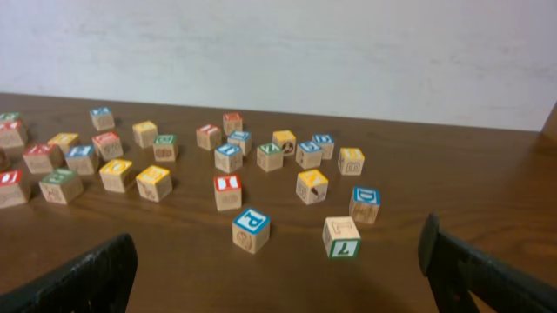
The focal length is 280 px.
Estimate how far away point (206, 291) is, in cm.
25.8
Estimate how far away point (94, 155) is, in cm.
39.6
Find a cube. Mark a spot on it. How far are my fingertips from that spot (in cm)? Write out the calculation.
Where the fingertips would meet: at (275, 258), depth: about 9.5 cm
Cube: at (252, 222), depth: about 29.3 cm
Forward = object depth - fingertip depth = 29.3 - 9.5 = 19.8 cm
Right of the fingertips: about -2.3 cm
Down from the fingertips: about 3.5 cm
Total distance = sqrt(forward^2 + right^2 + down^2) = sqrt(19.8^2 + (-2.3)^2 + 3.5^2) = 20.2 cm
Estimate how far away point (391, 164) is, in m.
0.464
